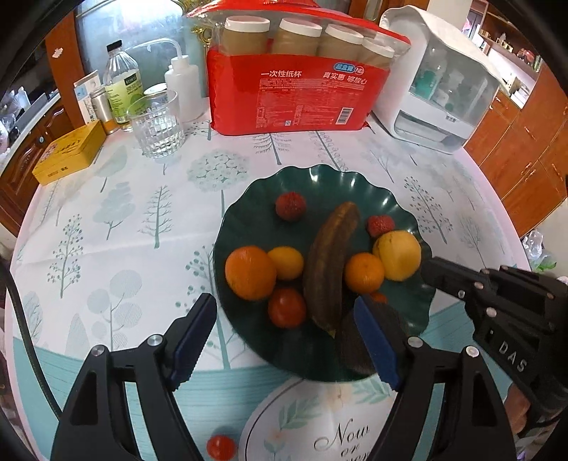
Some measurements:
Q: How must the dark green plate at column 319, row 181 translate in the camera frame (left/right, up/down, forward/back) to arrive where the red tomato-like fruit at column 287, row 308 is? (Unit: meters) Use signs: + is right and down and forward. Answer in JSON.
A: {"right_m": -0.042, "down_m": 0.129, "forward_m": -0.087}
Q: From the viewpoint of the camera, is the red tomato-like fruit at column 287, row 308 to the right or left of the yellow apple-like fruit at column 397, row 254? Answer in JSON.
A: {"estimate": "left"}
Q: Down or up in the picture: which way must the dark green plate at column 319, row 181 go to end up at the browned banana? Answer in JSON.
A: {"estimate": "down"}
Q: which way does the dark green plate at column 319, row 181 move in the image to get to the yellow apple-like fruit at column 397, row 254, up or down? Answer in JSON.
A: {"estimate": "down"}
